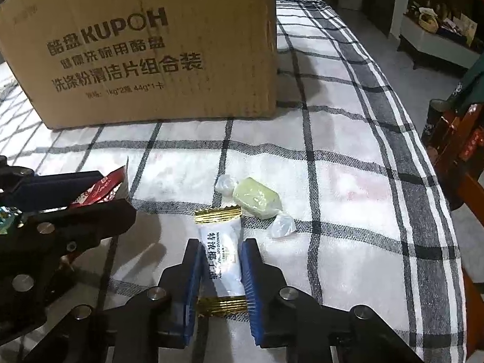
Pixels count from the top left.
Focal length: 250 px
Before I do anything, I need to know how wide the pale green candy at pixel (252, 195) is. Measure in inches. 0.7 in
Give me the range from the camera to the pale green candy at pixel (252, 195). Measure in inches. 5.5 in
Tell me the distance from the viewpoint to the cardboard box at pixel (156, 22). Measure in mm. 126 mm
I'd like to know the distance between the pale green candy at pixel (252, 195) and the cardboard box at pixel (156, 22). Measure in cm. 12.0 cm
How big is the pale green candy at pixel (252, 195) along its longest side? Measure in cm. 2.8 cm
